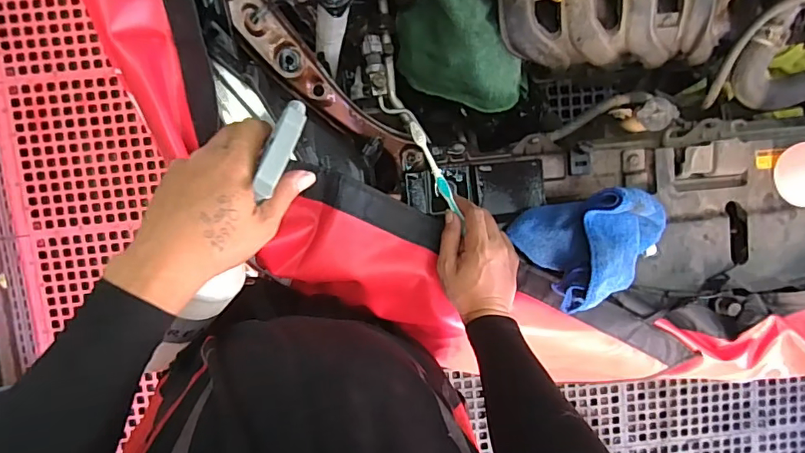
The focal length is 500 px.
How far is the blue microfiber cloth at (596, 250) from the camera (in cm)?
60.5
